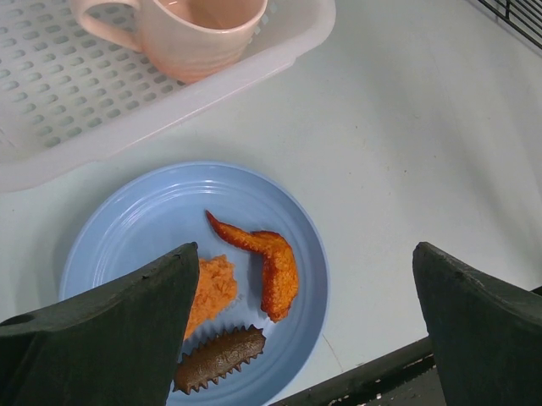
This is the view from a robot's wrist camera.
1. how much further does the gripper need to advance to be level with the blue plate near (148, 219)
(Unit: m)
about 0.090 m
2. Along the approach direction, how far must the gripper still advance to reach the mug? (Unit: m)
about 0.155 m
3. How far do the fingertips need to slide left or right to match up with the blue plate? (Unit: m)
0.123 m to the left
4. If the jaws kept going straight ahead, would they pass within 0.05 m of the mug?
no
